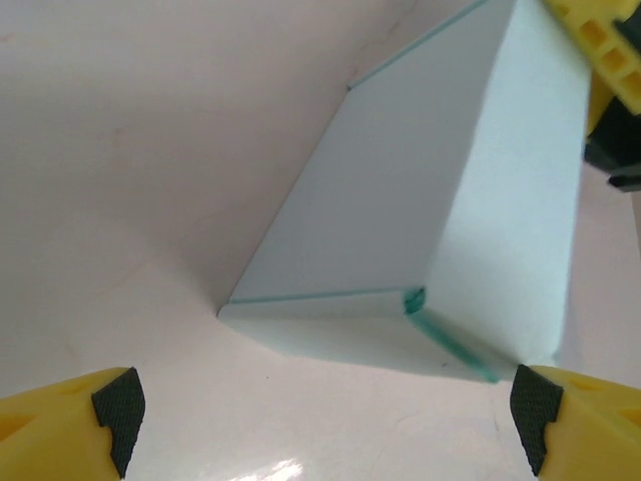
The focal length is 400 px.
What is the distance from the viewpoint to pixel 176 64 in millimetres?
167

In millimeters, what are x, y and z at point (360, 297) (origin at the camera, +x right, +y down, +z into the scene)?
(10, 15, 102)

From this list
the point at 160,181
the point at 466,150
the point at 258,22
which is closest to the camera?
the point at 466,150

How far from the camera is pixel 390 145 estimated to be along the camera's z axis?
0.471 ft

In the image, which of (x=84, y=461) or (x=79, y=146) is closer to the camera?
(x=84, y=461)

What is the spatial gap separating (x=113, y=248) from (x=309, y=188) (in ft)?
0.270

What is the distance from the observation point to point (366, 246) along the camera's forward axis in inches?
4.53

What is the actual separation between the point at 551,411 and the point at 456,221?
45mm

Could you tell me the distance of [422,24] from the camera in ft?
0.954

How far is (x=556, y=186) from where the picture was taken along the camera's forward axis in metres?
0.121

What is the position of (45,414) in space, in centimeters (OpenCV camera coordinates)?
(-4.9, 3.1, 7.0)

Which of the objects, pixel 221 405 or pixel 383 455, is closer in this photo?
pixel 221 405

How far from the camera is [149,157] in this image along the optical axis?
0.154 meters

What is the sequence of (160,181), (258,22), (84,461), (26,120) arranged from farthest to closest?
(258,22) → (160,181) → (26,120) → (84,461)

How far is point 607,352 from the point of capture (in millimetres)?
431

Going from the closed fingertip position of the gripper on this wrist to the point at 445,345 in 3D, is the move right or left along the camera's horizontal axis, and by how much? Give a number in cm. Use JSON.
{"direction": "right", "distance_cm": 2.8}

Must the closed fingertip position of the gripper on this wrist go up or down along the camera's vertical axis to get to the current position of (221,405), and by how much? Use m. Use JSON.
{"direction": "down", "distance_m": 0.032}

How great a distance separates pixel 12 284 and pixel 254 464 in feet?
0.372

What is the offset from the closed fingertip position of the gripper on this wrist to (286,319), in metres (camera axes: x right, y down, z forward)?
(-0.012, -0.010, 0.033)

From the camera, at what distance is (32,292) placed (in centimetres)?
12.5

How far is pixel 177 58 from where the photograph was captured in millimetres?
167

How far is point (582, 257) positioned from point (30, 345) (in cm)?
48.2

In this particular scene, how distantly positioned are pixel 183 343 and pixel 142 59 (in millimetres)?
115

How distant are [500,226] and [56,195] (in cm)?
14.2

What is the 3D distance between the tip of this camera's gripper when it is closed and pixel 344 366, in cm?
11.0

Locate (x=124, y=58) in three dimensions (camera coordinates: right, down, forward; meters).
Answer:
(-0.077, -0.071, 0.153)
